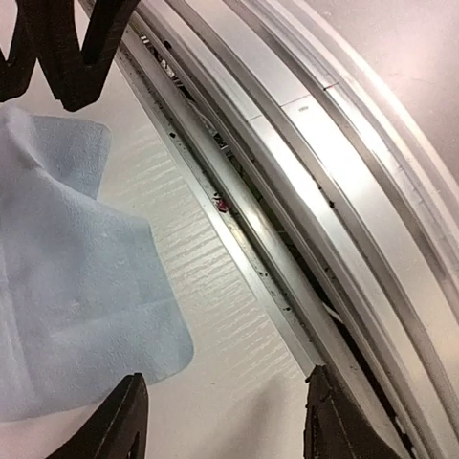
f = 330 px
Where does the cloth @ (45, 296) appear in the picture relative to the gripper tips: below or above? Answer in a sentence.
In the picture, the cloth @ (45, 296) is above the gripper tips.
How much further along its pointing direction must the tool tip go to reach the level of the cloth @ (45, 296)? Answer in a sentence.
Depth-wise, along the approach, the cloth lies in front of the fingers by 3.0 cm.
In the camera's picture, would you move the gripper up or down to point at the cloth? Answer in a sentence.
Judging by the wrist camera, the tool tip reaches alignment with the cloth by moving up.
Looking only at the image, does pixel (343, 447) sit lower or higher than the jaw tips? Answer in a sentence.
Pixel (343, 447) is lower in the image.
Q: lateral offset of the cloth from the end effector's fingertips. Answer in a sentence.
Laterally, the cloth lies away from the gripper tips by 6.6 cm to the left.
